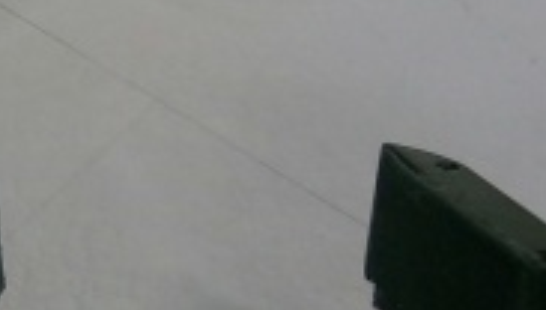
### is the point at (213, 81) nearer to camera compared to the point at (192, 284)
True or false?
False.

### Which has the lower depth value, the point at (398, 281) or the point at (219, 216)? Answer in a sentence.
Comparing the point at (398, 281) and the point at (219, 216), the smaller distance from the camera belongs to the point at (398, 281).

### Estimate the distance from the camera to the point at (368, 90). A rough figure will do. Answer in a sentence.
The estimated depth of the point at (368, 90) from the camera is 19 cm.

